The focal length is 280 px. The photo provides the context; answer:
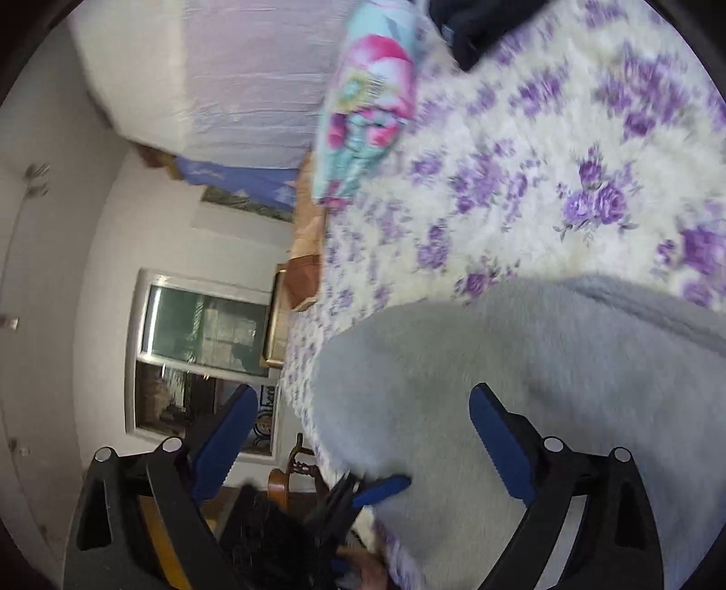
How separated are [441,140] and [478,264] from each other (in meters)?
0.164

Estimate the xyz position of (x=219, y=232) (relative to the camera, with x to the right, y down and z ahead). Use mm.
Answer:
(-957, -508, 1626)

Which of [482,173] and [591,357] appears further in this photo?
[482,173]

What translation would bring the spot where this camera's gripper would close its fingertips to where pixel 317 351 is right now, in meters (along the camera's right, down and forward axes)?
(-0.111, 0.063, 0.515)

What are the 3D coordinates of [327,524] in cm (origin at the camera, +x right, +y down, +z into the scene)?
(-3.1, 18.3, 18.6)

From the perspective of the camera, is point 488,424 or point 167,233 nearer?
point 488,424

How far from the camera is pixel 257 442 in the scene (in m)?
1.860

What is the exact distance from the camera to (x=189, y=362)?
5.409ft

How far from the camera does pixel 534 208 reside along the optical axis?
5.85 inches

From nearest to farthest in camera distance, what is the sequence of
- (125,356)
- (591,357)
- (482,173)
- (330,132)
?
(591,357) < (482,173) < (330,132) < (125,356)

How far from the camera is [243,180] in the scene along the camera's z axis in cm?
139.3

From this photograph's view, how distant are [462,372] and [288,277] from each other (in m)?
0.781

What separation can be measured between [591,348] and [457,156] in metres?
0.224

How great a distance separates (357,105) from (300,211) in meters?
0.584

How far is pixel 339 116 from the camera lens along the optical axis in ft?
1.178

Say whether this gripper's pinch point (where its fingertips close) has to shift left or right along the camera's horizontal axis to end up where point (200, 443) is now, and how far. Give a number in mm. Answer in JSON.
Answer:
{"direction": "left", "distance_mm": 51}

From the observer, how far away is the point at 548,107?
0.415 ft

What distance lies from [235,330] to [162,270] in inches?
26.23

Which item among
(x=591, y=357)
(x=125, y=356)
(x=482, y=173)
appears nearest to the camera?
(x=591, y=357)

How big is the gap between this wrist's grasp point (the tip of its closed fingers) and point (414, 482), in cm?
11.2

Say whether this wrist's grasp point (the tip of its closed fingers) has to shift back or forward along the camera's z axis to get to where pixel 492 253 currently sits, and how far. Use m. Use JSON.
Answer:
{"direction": "forward", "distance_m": 0.055}

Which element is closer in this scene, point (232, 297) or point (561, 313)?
point (561, 313)

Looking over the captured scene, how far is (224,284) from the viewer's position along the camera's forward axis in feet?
5.415

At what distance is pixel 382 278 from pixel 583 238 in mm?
264

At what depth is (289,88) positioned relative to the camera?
0.654 metres

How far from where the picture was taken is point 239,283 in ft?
5.534

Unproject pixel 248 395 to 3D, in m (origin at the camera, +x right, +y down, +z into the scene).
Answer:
(-0.046, 0.034, 0.101)
